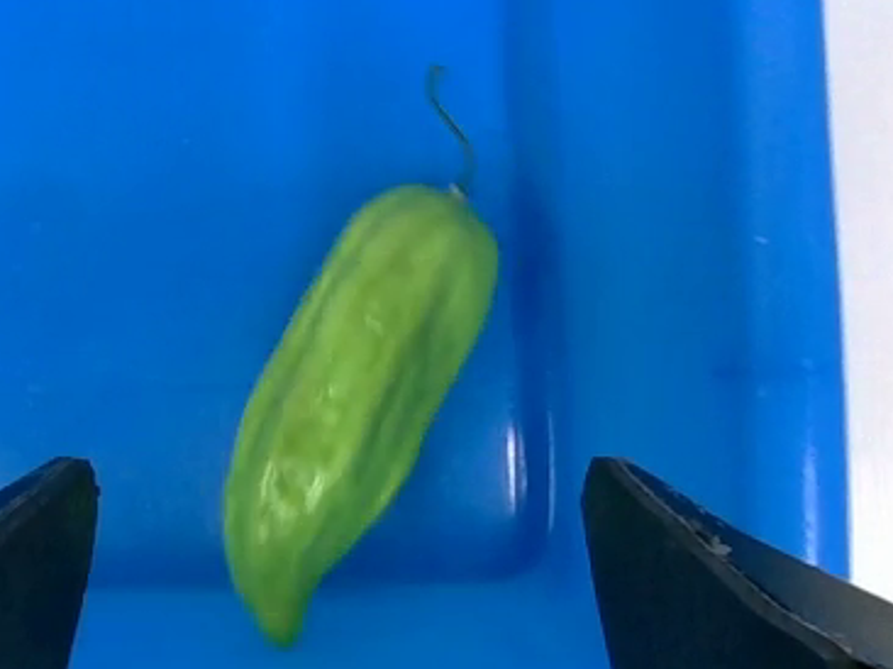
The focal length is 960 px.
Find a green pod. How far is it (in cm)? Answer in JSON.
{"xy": [379, 338], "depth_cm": 25.4}
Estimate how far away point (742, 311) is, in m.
0.181
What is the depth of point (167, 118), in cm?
30.9
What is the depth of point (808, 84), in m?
0.178
